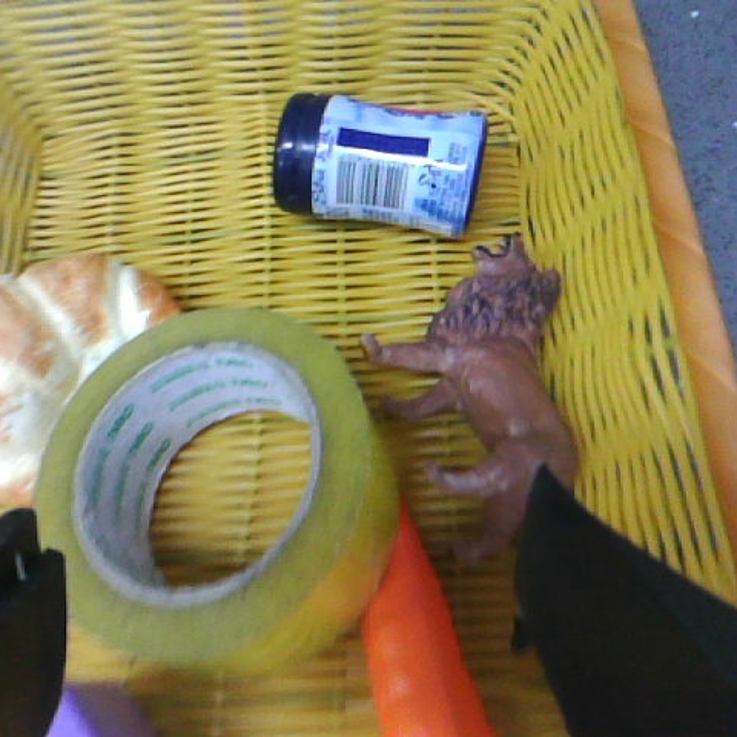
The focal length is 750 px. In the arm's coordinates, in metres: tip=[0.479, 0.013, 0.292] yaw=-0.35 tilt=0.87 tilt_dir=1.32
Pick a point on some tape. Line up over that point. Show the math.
Tape: pixel (204, 367)
Going straight down, the gripper lands at: (347, 674)
Offset right in the picture: about -0.040 m
Offset up in the picture: about 0.094 m
Picture right, in the arm's axes = (cos(yaw), sin(yaw)) = (cos(-0.35), sin(-0.35)) = (0.939, -0.343)
Picture up, in the arm's axes = (-sin(yaw), cos(yaw)) = (0.343, 0.939)
Move = offset right * picture right + offset up * picture up = -0.040 * (0.939, -0.343) + 0.094 * (0.343, 0.939) = (-0.005, 0.102) m
Target = tip + move = (0.479, 0.013) + (-0.005, 0.102) = (0.474, 0.115) m
Distance to move = sqrt((-0.005)^2 + 0.102^2) = 0.102 m
Lined up before the move (within 0.02 m)? 0.102 >= 0.02, so no
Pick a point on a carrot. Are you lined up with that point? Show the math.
Carrot: pixel (426, 697)
Going straight down, the gripper lands at: (347, 674)
Offset right in the picture: about 0.024 m
Offset up in the picture: about -0.009 m
Picture right, in the arm's axes = (cos(yaw), sin(yaw)) = (cos(-0.35), sin(-0.35)) = (0.939, -0.343)
Picture up, in the arm's axes = (-sin(yaw), cos(yaw)) = (0.343, 0.939)
Move = offset right * picture right + offset up * picture up = 0.024 * (0.939, -0.343) + (-0.009) * (0.343, 0.939) = (0.019, -0.017) m
Target = tip + move = (0.479, 0.013) + (0.019, -0.017) = (0.498, -0.004) m
Distance to move = sqrt(0.019^2 + (-0.017)^2) = 0.025 m
Lined up (within 0.02 m)? 0.025 >= 0.02, so no
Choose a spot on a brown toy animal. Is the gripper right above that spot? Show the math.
Brown toy animal: pixel (481, 341)
Going straight down, the gripper lands at: (347, 674)
Offset right in the picture: about 0.056 m
Offset up in the picture: about 0.101 m
Picture right, in the arm's axes = (cos(yaw), sin(yaw)) = (cos(-0.35), sin(-0.35)) = (0.939, -0.343)
Picture up, in the arm's axes = (-sin(yaw), cos(yaw)) = (0.343, 0.939)
Move = offset right * picture right + offset up * picture up = 0.056 * (0.939, -0.343) + 0.101 * (0.343, 0.939) = (0.087, 0.076) m
Target = tip + move = (0.479, 0.013) + (0.087, 0.076) = (0.566, 0.089) m
Distance to move = sqrt(0.087^2 + 0.076^2) = 0.116 m
Lined up (within 0.02 m)? 0.116 >= 0.02, so no
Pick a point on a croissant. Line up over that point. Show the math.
Croissant: pixel (20, 338)
Going straight down, the gripper lands at: (347, 674)
Offset right in the picture: about -0.104 m
Offset up in the picture: about 0.106 m
Picture right, in the arm's axes = (cos(yaw), sin(yaw)) = (cos(-0.35), sin(-0.35)) = (0.939, -0.343)
Picture up, in the arm's axes = (-sin(yaw), cos(yaw)) = (0.343, 0.939)
Move = offset right * picture right + offset up * picture up = -0.104 * (0.939, -0.343) + 0.106 * (0.343, 0.939) = (-0.061, 0.135) m
Target = tip + move = (0.479, 0.013) + (-0.061, 0.135) = (0.418, 0.148) m
Distance to move = sqrt((-0.061)^2 + 0.135^2) = 0.148 m
Lined up before the move (within 0.02 m)? 0.148 >= 0.02, so no
